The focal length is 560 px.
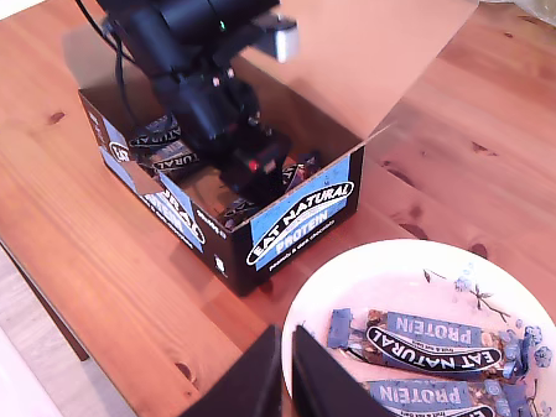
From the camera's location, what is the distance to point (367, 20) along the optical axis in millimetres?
503

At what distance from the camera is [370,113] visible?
18.29 inches

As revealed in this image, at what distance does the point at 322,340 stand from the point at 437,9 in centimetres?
29.2

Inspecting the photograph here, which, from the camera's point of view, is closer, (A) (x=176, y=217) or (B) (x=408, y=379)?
(B) (x=408, y=379)

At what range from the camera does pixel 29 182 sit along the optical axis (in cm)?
56.3

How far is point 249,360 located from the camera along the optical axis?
0.359 ft

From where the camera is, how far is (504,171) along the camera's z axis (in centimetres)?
54.8

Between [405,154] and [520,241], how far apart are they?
142 millimetres

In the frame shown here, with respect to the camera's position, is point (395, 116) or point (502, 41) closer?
point (395, 116)

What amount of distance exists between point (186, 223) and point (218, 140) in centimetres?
7.6

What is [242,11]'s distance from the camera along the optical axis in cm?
36.5

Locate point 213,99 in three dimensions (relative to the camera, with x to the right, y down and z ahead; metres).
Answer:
(-0.047, -0.079, 0.411)

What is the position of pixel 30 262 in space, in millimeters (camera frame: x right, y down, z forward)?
(-219, 48, 496)

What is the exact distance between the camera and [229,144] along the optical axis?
0.426 meters

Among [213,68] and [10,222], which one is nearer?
[213,68]

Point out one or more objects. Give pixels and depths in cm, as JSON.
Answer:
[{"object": "table", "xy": [516, 136], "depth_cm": 58.1}]

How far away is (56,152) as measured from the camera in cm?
59.1

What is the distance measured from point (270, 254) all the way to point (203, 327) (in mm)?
80
